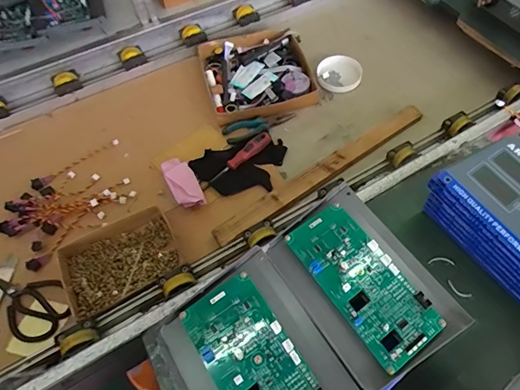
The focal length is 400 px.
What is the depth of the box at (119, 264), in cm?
65.4
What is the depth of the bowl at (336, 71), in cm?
91.6
